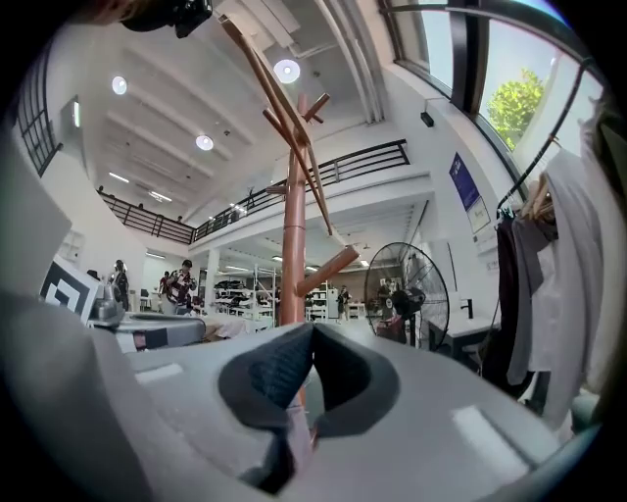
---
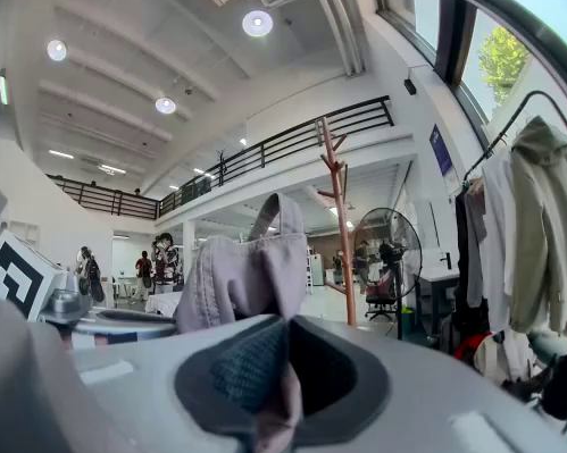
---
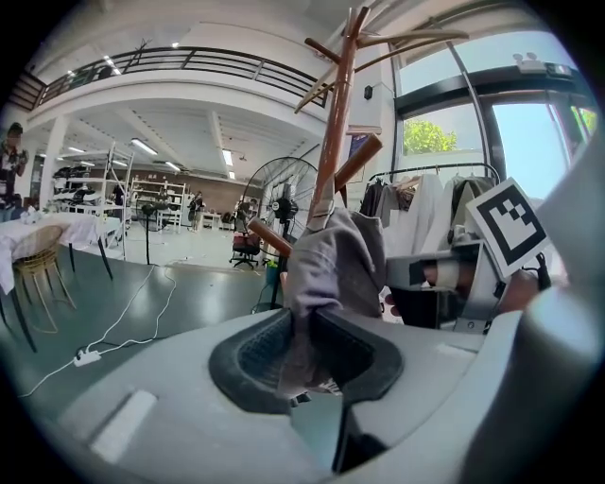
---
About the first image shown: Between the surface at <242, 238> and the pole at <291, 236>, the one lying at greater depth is the surface at <242, 238>.
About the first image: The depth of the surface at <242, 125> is 3.34 metres.
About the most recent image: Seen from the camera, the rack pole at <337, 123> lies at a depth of 0.17 metres.
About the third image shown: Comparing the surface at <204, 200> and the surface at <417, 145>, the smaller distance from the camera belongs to the surface at <417, 145>.
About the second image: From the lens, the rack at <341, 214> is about 0.64 metres away.
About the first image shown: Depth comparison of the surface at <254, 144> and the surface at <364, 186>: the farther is the surface at <254, 144>.
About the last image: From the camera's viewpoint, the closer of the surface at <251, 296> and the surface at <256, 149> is the surface at <251, 296>.
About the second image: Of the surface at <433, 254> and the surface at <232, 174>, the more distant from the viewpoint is the surface at <232, 174>.
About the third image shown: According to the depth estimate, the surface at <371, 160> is 1.22 metres from the camera.
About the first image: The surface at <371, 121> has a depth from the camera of 2.71 metres.
